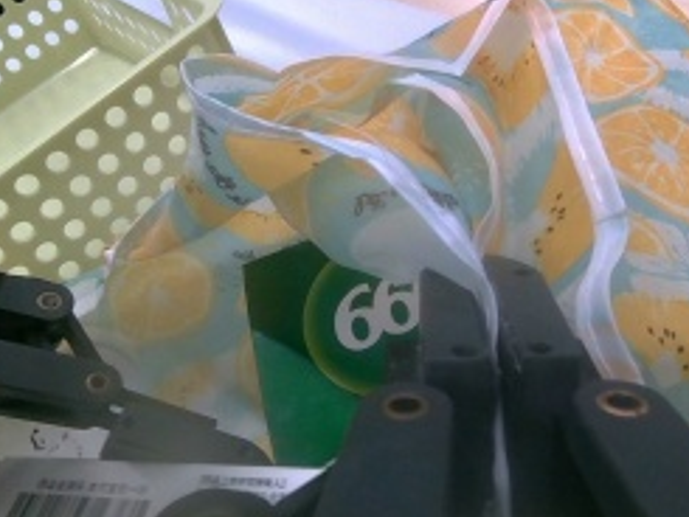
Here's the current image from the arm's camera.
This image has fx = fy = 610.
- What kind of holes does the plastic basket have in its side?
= Rows of round holes
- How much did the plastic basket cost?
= I can't tell from the photo.
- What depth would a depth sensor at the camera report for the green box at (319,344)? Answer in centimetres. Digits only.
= 16.5
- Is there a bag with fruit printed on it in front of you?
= Yes, there is.
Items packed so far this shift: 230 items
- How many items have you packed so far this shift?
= I have packed 230 items so far this shift.
